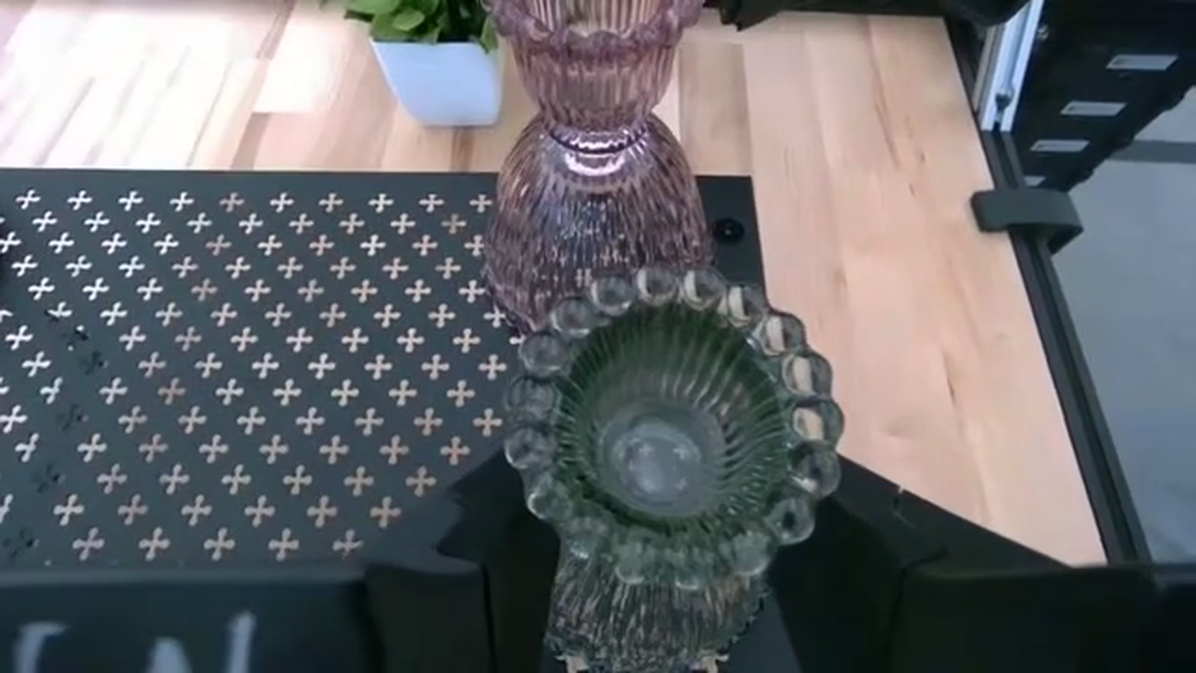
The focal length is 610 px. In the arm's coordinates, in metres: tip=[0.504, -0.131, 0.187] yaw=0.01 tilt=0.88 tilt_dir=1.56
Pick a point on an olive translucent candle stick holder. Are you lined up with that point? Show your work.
Olive translucent candle stick holder: pixel (666, 421)
Spot straight below the gripper: (659, 448)
Offset right in the picture: about -0.003 m
Offset up in the picture: about -0.010 m, after correcting for the viewing angle (in raw pixels, the point is above the landing spot)
Picture right, in the arm's axes = (cos(yaw), sin(yaw)) = (cos(0.01), sin(0.01)) = (1.000, 0.010)
Picture up, in the arm's axes = (-sin(yaw), cos(yaw)) = (-0.010, 1.000)
Move = offset right * picture right + offset up * picture up = -0.003 * (1.000, 0.010) + (-0.010) * (-0.010, 1.000) = (-0.003, -0.010) m
Target = tip + move = (0.504, -0.131) + (-0.003, -0.010) = (0.501, -0.141) m
Distance to move = sqrt((-0.003)^2 + (-0.010)^2) = 0.010 m
Lined up (within 0.02 m)? 0.010 < 0.02, so yes
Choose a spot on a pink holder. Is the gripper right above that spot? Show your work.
Pink holder: pixel (597, 169)
Spot straight below the gripper: (659, 448)
Offset right in the picture: about -0.011 m
Offset up in the picture: about 0.058 m
Picture right, in the arm's axes = (cos(yaw), sin(yaw)) = (cos(0.01), sin(0.01)) = (1.000, 0.010)
Picture up, in the arm's axes = (-sin(yaw), cos(yaw)) = (-0.010, 1.000)
Move = offset right * picture right + offset up * picture up = -0.011 * (1.000, 0.010) + 0.058 * (-0.010, 1.000) = (-0.012, 0.058) m
Target = tip + move = (0.504, -0.131) + (-0.012, 0.058) = (0.492, -0.073) m
Distance to move = sqrt((-0.012)^2 + 0.058^2) = 0.059 m
Lined up (within 0.02 m)? 0.059 >= 0.02, so no
